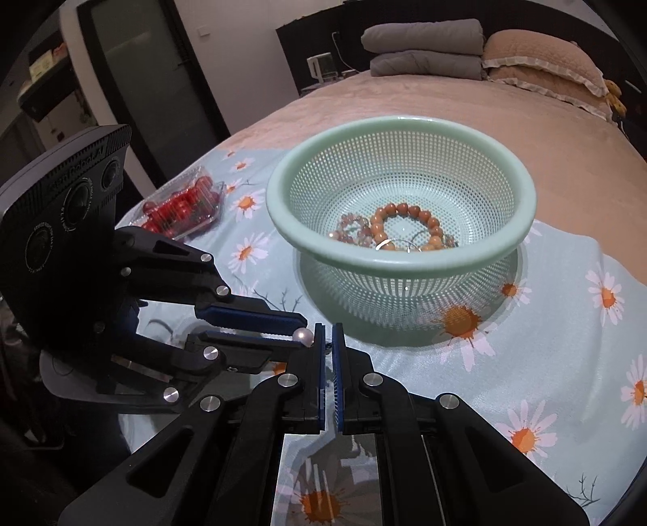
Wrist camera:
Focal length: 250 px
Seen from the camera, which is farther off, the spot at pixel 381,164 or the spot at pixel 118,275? the spot at pixel 381,164
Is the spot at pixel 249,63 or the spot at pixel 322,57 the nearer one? the spot at pixel 322,57
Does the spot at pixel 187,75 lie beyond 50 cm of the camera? yep
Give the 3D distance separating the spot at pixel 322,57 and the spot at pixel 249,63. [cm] 65.7 cm
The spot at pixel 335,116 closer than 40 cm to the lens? nope
